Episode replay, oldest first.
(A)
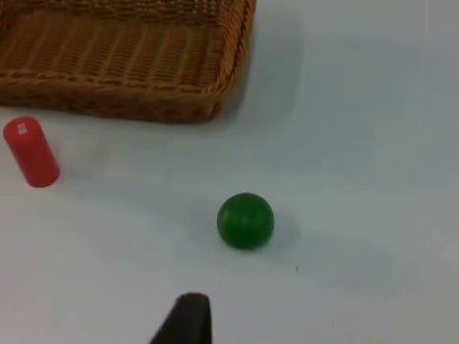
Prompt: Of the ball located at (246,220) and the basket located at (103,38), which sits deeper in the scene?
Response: the basket

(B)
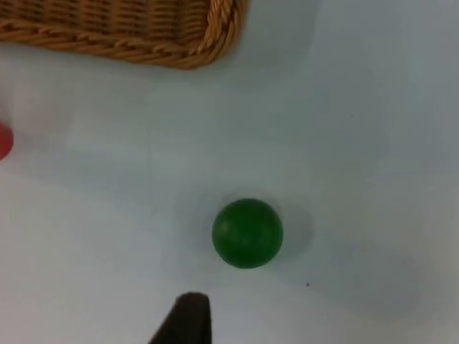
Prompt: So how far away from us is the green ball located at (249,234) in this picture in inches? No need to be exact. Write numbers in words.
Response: fourteen inches

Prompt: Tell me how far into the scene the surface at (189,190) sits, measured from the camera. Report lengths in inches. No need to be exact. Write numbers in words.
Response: sixteen inches

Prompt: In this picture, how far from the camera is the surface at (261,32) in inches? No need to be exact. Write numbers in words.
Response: seventeen inches

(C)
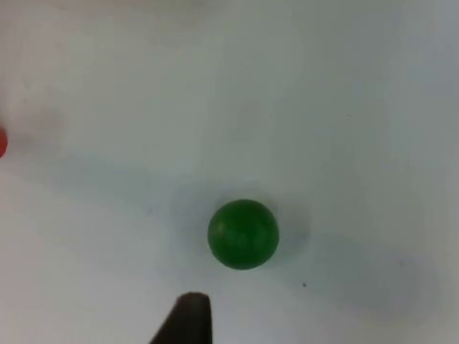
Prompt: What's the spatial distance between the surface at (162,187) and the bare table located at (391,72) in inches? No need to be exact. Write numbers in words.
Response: seven inches

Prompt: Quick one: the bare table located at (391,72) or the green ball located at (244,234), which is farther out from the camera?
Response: the bare table

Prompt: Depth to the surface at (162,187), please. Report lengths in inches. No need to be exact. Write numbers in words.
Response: sixteen inches

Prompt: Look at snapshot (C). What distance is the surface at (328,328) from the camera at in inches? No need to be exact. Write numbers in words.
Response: fifteen inches

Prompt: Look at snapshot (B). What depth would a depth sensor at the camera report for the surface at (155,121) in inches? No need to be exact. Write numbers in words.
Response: sixteen inches

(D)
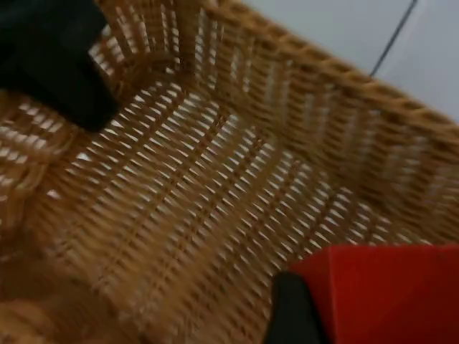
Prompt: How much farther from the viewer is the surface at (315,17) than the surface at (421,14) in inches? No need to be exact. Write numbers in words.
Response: three inches

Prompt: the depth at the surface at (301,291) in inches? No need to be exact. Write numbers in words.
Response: four inches

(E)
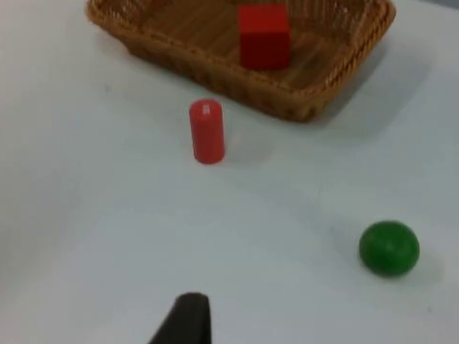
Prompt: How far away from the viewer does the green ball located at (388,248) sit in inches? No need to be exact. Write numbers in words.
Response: seventeen inches

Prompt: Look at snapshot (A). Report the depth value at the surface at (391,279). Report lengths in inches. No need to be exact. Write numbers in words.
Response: seventeen inches

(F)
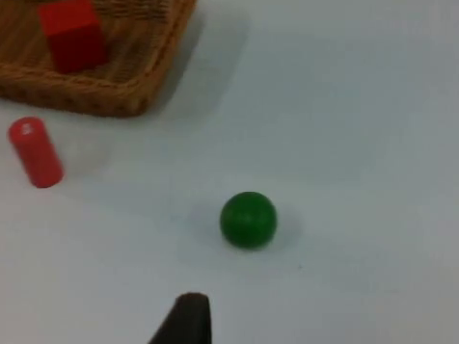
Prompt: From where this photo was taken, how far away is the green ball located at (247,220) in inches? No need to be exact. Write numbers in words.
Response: seventeen inches

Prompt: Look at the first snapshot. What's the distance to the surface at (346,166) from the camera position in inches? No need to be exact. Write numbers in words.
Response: twenty inches

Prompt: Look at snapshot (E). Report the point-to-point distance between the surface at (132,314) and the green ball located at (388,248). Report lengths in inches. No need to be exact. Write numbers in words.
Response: eight inches

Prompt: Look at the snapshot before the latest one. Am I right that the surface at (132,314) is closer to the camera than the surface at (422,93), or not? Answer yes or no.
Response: yes

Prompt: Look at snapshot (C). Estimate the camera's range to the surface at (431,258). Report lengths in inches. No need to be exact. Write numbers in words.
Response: fifteen inches

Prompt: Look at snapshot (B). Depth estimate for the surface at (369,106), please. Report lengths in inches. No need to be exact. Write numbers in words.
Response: sixteen inches

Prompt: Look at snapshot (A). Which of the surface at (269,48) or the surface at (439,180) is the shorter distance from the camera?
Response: the surface at (439,180)

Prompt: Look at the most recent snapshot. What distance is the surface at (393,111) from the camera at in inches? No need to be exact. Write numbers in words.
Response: twenty-two inches

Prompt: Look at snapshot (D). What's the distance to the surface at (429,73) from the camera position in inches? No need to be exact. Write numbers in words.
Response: fifteen inches

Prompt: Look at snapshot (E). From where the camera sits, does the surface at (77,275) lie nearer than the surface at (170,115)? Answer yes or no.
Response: yes

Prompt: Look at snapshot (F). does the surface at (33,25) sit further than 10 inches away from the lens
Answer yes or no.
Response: yes

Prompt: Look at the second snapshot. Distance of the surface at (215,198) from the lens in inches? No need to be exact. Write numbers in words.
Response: sixteen inches

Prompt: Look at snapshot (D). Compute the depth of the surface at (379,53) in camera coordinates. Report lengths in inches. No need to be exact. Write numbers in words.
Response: sixteen inches

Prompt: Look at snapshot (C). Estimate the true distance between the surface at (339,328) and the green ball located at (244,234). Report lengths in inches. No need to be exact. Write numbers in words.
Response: three inches

